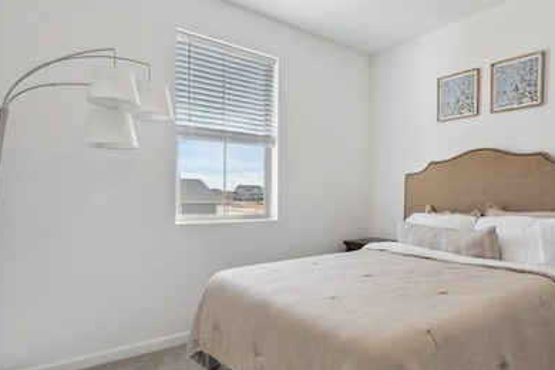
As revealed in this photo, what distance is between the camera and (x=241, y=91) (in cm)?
345

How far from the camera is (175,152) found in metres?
3.07

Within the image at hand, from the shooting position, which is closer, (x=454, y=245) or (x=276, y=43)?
(x=454, y=245)

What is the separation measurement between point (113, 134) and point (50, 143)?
541mm

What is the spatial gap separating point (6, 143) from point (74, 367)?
1.42 meters

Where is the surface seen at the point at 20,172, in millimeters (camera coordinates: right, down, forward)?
(-1463, -68, 2580)

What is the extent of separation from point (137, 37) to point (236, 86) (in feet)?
2.69

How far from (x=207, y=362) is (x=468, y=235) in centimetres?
185

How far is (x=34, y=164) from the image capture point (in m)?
2.61

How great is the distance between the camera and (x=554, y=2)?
99.8 inches

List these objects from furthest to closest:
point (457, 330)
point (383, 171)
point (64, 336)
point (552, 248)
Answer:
point (383, 171)
point (64, 336)
point (552, 248)
point (457, 330)

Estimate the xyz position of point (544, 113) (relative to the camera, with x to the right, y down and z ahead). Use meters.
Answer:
(1.99, -0.54, 2.58)

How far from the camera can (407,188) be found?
3619 mm

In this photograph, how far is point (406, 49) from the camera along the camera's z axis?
379 centimetres

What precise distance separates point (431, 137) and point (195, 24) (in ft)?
7.34

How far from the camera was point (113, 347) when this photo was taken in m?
2.80

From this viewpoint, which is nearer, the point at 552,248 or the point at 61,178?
the point at 552,248

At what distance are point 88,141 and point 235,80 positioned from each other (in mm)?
1429

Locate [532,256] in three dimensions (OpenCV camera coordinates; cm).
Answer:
(163, 46, 220)

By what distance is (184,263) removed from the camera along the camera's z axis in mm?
3096

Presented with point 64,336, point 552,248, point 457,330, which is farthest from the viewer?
point 64,336

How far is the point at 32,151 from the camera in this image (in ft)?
8.55
